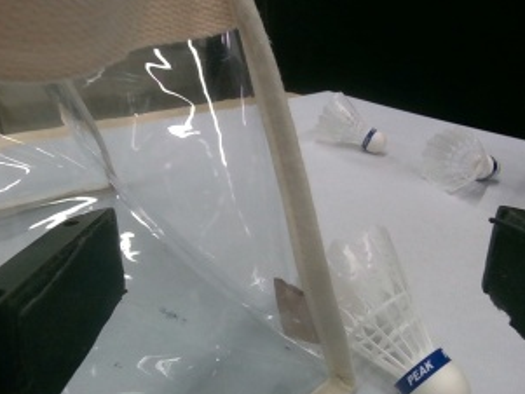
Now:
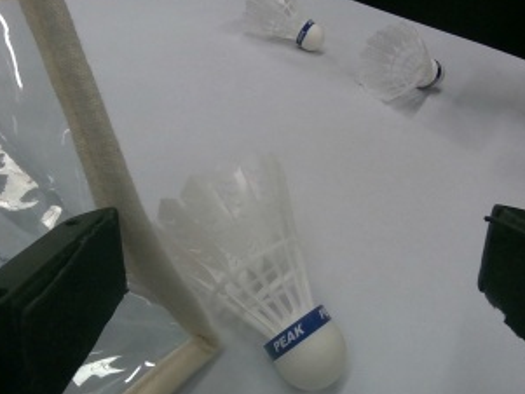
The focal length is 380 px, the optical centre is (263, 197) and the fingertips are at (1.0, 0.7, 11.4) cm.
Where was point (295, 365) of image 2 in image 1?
out of view
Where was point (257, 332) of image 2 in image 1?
[384, 374]
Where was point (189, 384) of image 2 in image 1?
out of view
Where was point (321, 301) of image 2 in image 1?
[439, 346]
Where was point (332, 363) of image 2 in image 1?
out of view
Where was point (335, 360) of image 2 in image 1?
out of view
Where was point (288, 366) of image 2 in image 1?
out of view
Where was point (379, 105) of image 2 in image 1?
[444, 195]
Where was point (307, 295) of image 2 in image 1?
[428, 339]
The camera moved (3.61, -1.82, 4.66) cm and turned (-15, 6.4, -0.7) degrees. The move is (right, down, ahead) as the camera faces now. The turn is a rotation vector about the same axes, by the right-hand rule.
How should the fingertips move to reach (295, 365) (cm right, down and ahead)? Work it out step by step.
Match in image 1: out of view, so can't triangulate
Depth: about 12.9 cm
Right of the camera = (x - centre x) * depth / focal length = (295 - 263) * 12.9 / 380 = 1.1 cm
Down from the camera = (y - centre y) * depth / focal length = (365 - 197) * 12.9 / 380 = 5.7 cm
From the fingertips = (right, down, depth) - fingertips = (1.1, 5.7, 12.9) - (1.0, 0.7, 11.4) = (0.1, 5.0, 1.5) cm
Between the fingers? no
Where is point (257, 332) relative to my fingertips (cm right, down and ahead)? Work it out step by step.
Match in image 1: (384, 374)
Lens distortion: small
With the camera's turn undone = (384, 374) rotated by (15, -6.4, 0.7) degrees = (330, 262)
Shift in x = 330 - 257 = 73 px
Pixels from centre = 330 - 263 = 67 px
Depth = (focal length * move right - pixels from centre * move ahead) / shift = (380 * 3.61 - 67 * 4.66) / 73 = (1371.8 - 312.22) / 73 = 1059.58 / 73 = 14.5 cm
Right of the camera = (x - centre x) * depth / focal length = (257 - 263) * 14.5 / 380 = -0.2 cm
Down from the camera = (y - centre y) * depth / focal length = (332 - 197) * 14.5 / 380 = 5.2 cm
From the fingertips = (right, down, depth) - fingertips = (-0.2, 5.2, 14.5) - (1.0, 0.7, 11.4) = (-1.2, 4.5, 3.1) cm
Between the fingers? no
